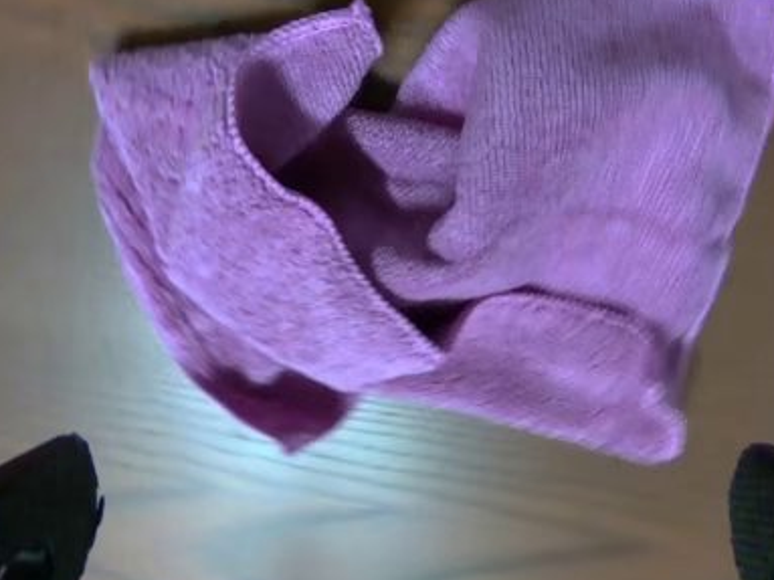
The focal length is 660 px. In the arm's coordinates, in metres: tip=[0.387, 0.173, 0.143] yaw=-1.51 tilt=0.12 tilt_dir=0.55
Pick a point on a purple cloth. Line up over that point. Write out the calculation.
Purple cloth: pixel (449, 253)
Going straight down, the gripper lands at: (430, 239)
Error right in the picture ≈ 0.007 m
Error up in the picture ≈ -0.004 m
Picture right, in the arm's axes = (cos(yaw), sin(yaw)) = (cos(-1.51), sin(-1.51)) = (0.061, -0.998)
Picture up, in the arm's axes = (-sin(yaw), cos(yaw)) = (0.998, 0.061)
Move = error right × picture right + error up × picture up = 0.007 × (0.061, -0.998) + (-0.004) × (0.998, 0.061) = (-0.004, -0.007) m
New position = tip + move = (0.387, 0.173) + (-0.004, -0.007) = (0.383, 0.166) m
Distance to move = √((-0.004)² + (-0.007)²) = 0.008 m
Lined up before moving (within 0.02 m)? 0.008 < 0.02, so yes
